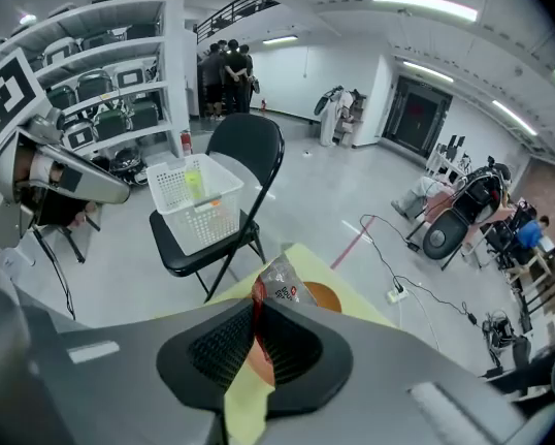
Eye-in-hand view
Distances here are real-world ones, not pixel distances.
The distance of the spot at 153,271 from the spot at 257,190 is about 116.0 cm.
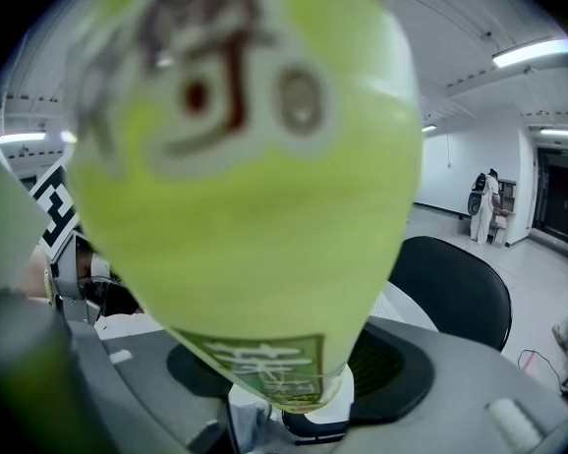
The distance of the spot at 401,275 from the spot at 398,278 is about 1.4 cm.
